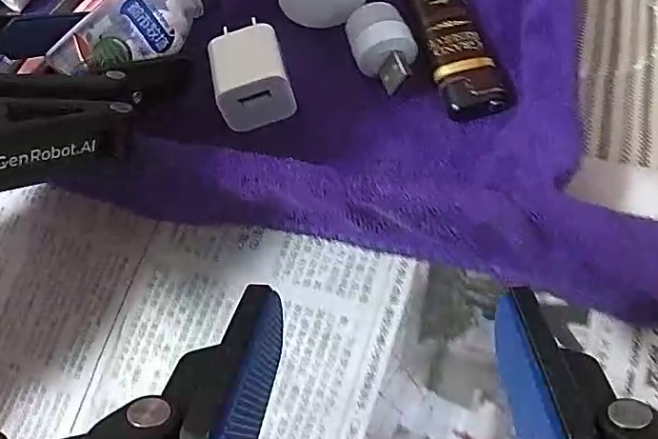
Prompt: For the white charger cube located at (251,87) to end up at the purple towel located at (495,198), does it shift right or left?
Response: Right.

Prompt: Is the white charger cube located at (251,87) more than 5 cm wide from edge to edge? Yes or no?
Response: No.

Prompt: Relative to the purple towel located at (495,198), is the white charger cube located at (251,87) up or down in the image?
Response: Up.

